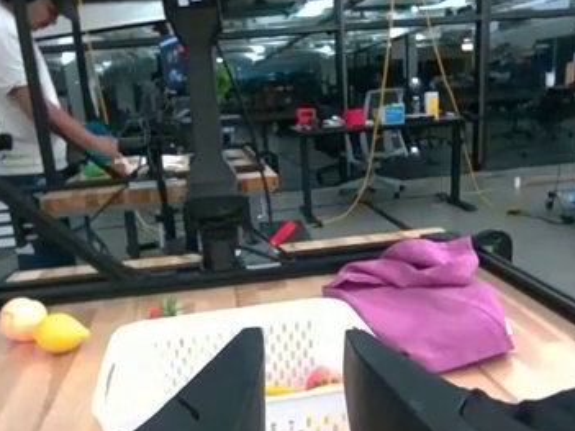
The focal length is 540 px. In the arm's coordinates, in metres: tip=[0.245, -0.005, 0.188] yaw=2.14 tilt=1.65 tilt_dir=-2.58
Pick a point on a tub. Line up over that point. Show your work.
Tub: pixel (303, 369)
Going straight down, the gripper lands: below the image
Gap right in the image ~ 0.008 m
Gap up in the image ~ 0.327 m
Image right, in the arm's axes = (cos(yaw), sin(yaw)) = (cos(2.14), sin(2.14)) = (-0.539, 0.842)
Image up, in the arm's axes = (-sin(yaw), cos(yaw)) = (-0.842, -0.539)
Move = gap right * image right + gap up * image up = 0.008 * (-0.539, 0.842) + 0.327 * (-0.842, -0.539) = (-0.280, -0.170) m
Target = tip + move = (0.245, -0.005) + (-0.280, -0.170) = (-0.035, -0.175) m
Length of the move = sqrt((-0.280)**2 + (-0.170)**2) = 0.328 m
Lined up to begin with (within 0.02 m)? 0.328 >= 0.02, so no
